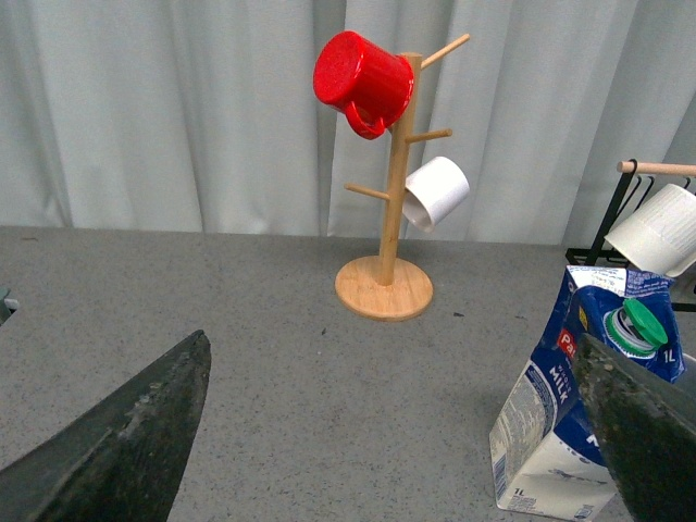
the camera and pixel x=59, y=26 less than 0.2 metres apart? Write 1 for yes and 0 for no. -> 0
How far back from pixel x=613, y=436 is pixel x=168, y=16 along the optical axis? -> 0.445 metres
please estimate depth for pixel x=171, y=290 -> 0.564 metres
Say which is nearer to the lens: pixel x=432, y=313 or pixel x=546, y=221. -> pixel x=432, y=313
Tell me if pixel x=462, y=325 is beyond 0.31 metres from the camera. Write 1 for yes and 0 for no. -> 1
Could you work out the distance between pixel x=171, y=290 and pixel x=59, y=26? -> 0.351 metres
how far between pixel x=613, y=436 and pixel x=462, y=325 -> 0.464 metres
